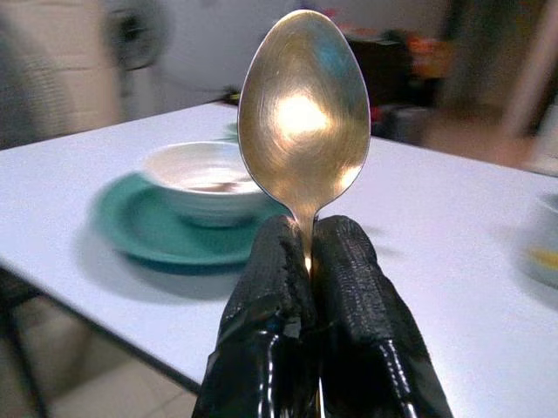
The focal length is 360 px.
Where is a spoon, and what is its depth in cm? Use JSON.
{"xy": [302, 106], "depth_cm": 11.7}
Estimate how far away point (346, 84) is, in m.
0.12
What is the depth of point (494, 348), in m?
0.30
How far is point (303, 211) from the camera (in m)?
0.11
